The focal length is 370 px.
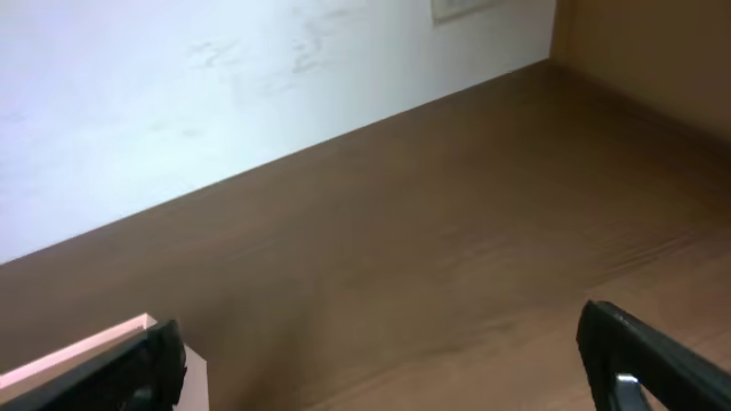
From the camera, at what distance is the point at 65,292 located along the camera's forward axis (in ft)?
1.684

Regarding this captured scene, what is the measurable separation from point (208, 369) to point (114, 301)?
7.62 inches

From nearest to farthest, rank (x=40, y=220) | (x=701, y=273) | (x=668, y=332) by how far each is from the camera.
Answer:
1. (x=668, y=332)
2. (x=701, y=273)
3. (x=40, y=220)

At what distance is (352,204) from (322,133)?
178 mm

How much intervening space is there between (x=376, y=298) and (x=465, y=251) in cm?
11.6

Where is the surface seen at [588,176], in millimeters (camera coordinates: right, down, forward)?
(290, -35, 471)

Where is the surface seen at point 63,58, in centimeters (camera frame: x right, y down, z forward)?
(-37.1, -18.0, 45.5)

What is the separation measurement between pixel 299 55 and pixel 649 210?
1.615 feet

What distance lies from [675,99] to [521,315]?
413mm

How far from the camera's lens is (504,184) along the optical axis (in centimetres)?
49.0

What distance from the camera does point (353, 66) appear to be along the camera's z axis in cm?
58.3

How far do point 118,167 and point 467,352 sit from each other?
547 mm

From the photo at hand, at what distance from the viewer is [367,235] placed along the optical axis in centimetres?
47.6

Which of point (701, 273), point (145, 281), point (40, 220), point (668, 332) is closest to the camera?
point (668, 332)

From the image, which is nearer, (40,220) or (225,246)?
(225,246)

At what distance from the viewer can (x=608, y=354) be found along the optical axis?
8.0 cm

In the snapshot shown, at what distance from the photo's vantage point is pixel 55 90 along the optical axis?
472 millimetres

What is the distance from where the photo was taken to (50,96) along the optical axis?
0.473 meters

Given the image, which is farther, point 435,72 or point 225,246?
point 435,72

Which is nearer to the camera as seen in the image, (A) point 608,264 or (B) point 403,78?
(A) point 608,264

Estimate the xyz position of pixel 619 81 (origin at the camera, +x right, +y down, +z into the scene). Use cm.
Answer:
(41.0, -19.5, 58.5)

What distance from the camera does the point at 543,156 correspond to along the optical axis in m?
0.512

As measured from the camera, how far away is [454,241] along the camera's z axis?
0.441 m
